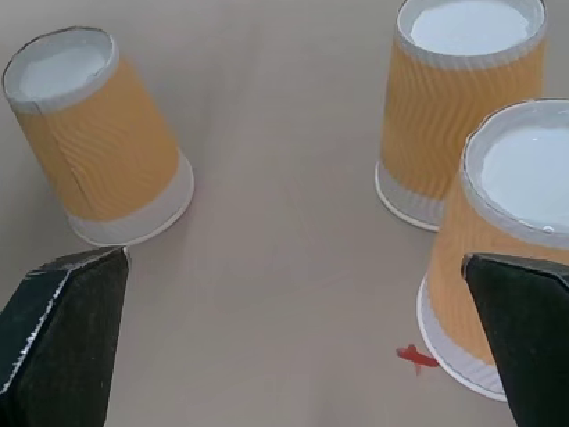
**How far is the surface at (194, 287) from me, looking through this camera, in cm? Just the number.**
25.4

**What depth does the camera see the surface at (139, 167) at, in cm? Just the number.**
25.4

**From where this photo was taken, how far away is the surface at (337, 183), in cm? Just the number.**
28.5

